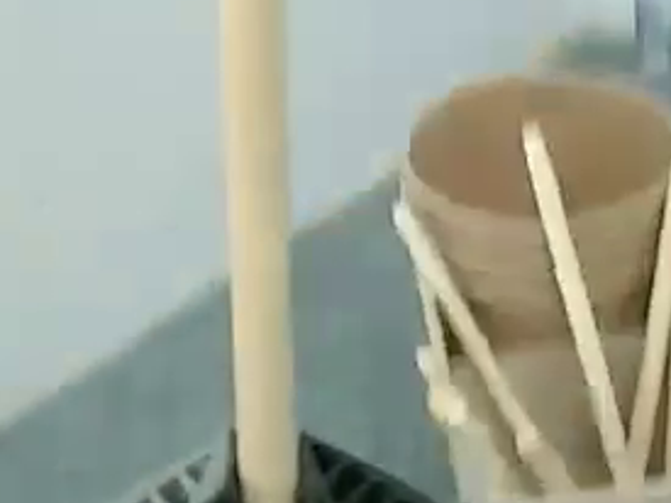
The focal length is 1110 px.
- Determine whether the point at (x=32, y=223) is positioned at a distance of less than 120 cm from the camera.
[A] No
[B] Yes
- B
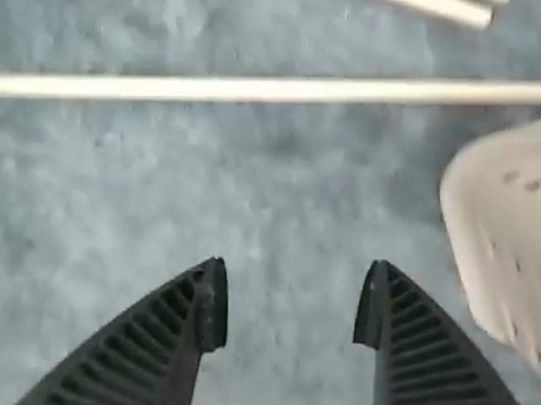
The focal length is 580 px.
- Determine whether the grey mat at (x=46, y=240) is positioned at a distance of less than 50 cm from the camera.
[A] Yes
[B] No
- A
